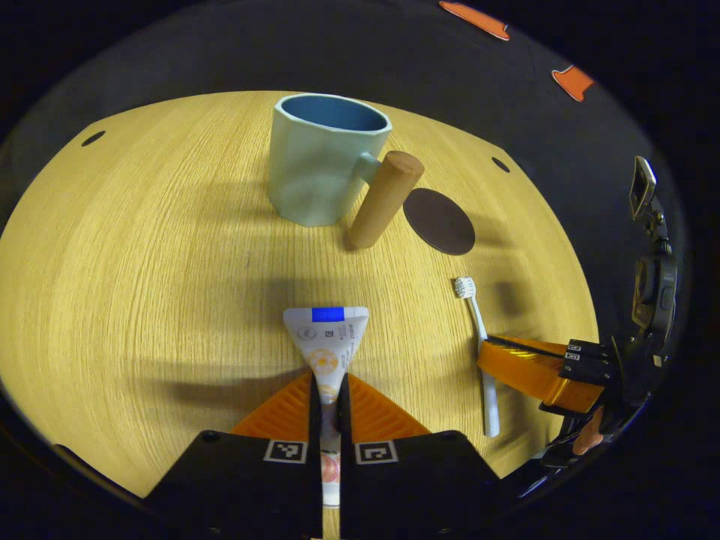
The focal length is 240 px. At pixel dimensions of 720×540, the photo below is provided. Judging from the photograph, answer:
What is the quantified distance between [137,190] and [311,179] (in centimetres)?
20.4

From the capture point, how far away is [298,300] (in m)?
0.16

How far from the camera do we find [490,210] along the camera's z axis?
308mm

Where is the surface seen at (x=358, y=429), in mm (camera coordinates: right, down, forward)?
(2, 78, 83)

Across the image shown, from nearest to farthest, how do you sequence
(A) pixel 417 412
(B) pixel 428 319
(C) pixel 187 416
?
(C) pixel 187 416
(A) pixel 417 412
(B) pixel 428 319

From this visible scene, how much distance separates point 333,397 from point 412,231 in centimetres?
18.1

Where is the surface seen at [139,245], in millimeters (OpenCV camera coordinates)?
(-184, -26, 139)

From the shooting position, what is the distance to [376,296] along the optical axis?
7.23 inches

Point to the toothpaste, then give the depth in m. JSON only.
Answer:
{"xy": [326, 339], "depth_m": 0.136}

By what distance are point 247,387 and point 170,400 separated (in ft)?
0.20

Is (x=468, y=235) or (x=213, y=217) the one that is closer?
(x=213, y=217)

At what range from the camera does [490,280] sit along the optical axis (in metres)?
0.24

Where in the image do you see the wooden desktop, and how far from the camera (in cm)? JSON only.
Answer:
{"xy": [145, 262], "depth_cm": 13.5}

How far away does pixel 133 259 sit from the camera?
0.13 metres

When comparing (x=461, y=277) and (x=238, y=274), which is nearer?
(x=238, y=274)

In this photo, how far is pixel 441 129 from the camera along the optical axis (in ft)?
1.38

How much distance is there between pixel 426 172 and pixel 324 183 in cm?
20.6

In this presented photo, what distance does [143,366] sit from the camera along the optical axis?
0.10m

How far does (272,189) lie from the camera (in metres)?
0.17

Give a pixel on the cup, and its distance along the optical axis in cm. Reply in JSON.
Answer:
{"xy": [316, 169], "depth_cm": 13.9}
